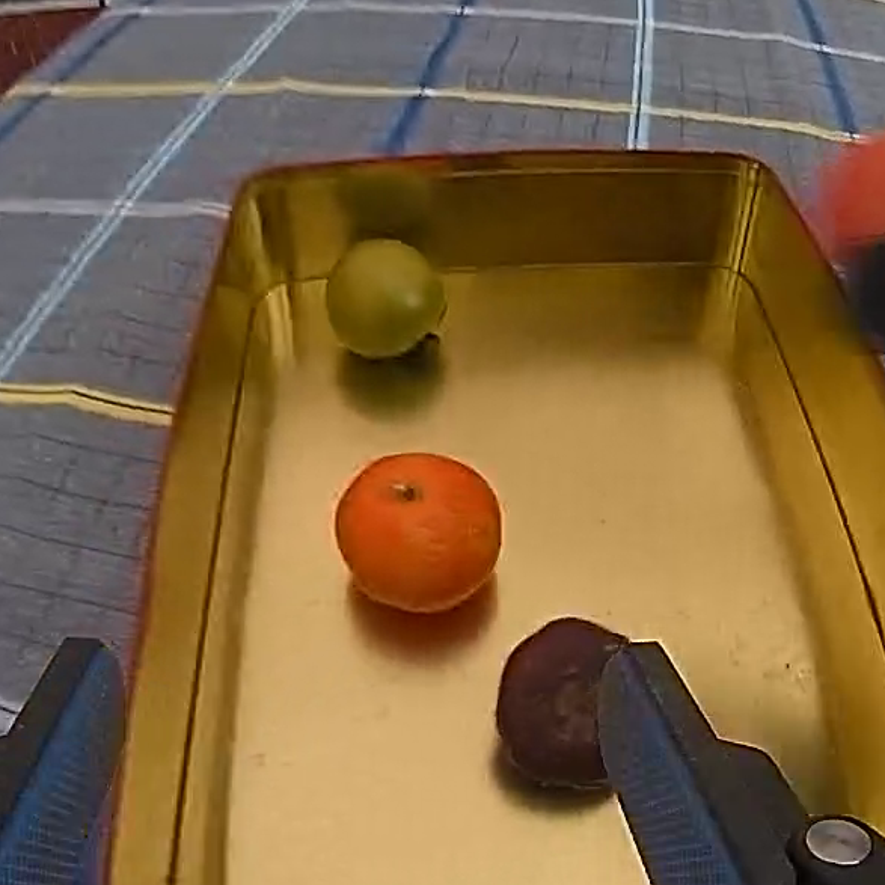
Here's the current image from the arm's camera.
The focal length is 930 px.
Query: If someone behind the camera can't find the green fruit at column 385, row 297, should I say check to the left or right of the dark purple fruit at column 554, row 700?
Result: left
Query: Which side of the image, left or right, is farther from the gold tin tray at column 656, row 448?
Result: left
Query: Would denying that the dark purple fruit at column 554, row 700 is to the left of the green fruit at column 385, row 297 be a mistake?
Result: no
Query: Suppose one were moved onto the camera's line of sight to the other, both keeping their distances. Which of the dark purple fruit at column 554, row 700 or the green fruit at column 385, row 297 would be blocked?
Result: the green fruit
